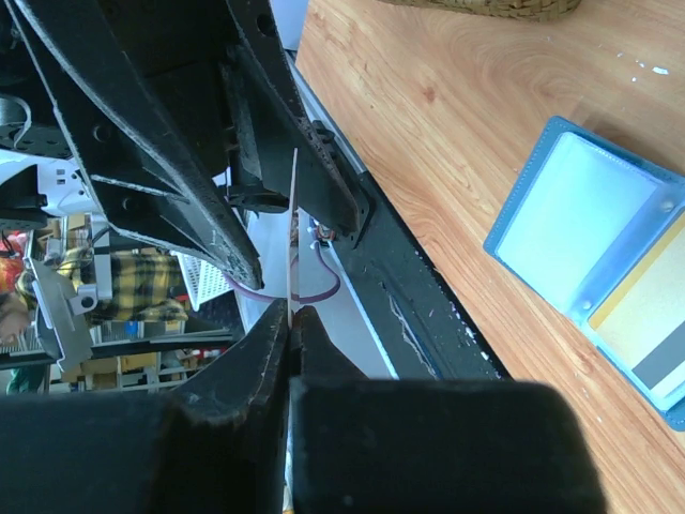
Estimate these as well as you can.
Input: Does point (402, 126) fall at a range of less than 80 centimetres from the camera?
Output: Yes
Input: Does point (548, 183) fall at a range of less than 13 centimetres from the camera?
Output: No
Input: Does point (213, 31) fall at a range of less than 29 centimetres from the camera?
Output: Yes
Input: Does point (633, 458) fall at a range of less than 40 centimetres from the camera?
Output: Yes
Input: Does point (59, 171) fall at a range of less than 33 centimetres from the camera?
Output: No
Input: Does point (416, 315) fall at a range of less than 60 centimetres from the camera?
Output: Yes
